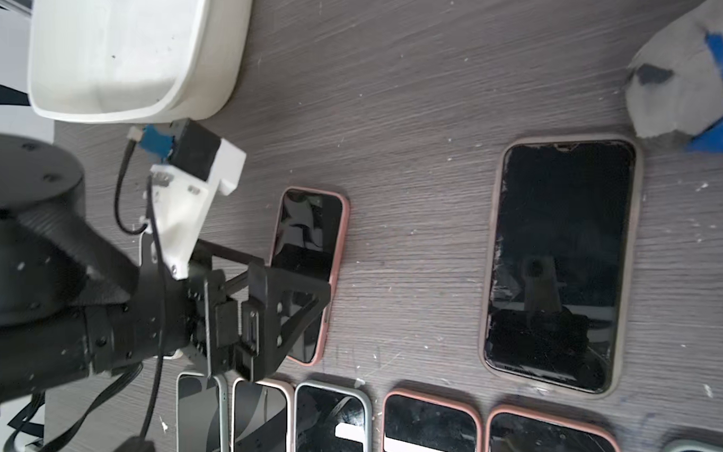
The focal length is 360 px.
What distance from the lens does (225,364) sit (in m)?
0.221

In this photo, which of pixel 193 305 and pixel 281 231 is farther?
pixel 281 231

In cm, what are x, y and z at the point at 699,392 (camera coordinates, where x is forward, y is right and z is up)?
(21.1, 19.1, -8.9)

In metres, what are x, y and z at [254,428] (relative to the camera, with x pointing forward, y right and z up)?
(0.352, -0.112, -0.197)

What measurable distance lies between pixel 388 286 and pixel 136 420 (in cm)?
41.4

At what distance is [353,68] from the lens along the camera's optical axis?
0.332 metres

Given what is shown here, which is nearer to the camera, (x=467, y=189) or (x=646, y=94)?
(x=646, y=94)

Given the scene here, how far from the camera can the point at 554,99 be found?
255 millimetres

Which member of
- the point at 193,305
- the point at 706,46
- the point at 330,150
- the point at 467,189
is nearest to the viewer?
the point at 706,46

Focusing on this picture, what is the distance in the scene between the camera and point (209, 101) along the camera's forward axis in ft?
1.220

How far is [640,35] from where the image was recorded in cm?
23.6

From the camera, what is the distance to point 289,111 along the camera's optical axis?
1.200 ft

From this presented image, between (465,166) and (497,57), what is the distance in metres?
0.075

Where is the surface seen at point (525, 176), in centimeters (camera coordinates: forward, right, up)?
(25.6, 11.1, 3.1)

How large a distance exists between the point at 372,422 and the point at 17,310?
25.4 cm

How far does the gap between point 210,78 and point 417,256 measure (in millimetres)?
260

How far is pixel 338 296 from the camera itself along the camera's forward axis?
32.2 cm

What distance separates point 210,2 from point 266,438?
39.4 centimetres

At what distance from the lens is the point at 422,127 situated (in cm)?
29.7

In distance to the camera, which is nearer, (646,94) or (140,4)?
(646,94)

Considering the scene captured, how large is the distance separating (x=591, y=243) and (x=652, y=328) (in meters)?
0.057

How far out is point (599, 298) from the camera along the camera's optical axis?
0.231m

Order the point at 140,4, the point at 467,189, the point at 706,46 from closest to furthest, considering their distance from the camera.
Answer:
the point at 706,46 → the point at 467,189 → the point at 140,4
